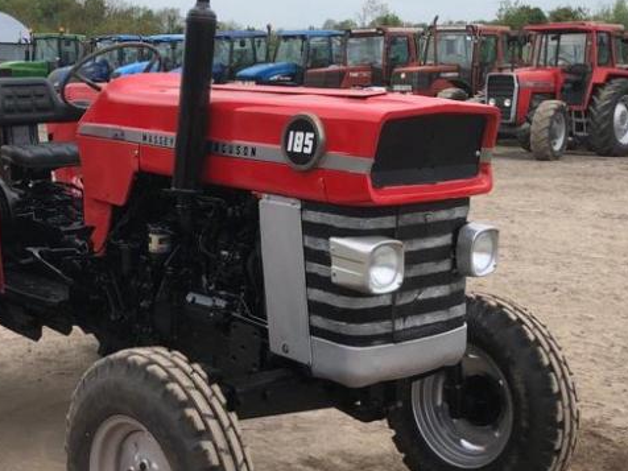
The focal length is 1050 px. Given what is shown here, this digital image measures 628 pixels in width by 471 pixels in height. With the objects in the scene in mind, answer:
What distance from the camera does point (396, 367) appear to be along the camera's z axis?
3135mm

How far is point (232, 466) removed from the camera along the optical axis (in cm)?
268

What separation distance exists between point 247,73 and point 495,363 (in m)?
17.3

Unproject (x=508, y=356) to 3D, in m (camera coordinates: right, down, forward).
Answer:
(0.64, 0.40, 3.61)

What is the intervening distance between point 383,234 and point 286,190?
30 cm

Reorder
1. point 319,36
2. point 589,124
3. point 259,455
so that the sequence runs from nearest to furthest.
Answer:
point 259,455 < point 589,124 < point 319,36

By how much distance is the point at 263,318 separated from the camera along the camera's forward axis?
11.0 ft

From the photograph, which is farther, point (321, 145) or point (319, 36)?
point (319, 36)

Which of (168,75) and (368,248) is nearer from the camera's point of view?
(368,248)

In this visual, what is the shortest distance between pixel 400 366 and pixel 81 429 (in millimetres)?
952

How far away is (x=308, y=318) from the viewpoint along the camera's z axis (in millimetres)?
3075

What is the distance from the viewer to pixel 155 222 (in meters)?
3.62

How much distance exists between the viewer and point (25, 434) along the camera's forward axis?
13.9 feet

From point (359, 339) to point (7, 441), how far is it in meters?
1.82

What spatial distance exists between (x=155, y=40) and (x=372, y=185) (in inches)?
745

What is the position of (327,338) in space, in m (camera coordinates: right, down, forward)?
(0.04, 0.30, 3.07)

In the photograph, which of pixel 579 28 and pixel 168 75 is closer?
pixel 168 75

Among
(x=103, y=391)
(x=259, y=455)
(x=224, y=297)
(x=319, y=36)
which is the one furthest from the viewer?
(x=319, y=36)

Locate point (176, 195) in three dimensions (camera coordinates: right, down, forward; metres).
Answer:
(-0.45, -0.13, 3.41)

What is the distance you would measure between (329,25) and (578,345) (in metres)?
39.8

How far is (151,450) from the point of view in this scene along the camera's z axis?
290 centimetres

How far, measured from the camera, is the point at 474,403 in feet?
12.5

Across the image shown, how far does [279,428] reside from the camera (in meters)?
4.49
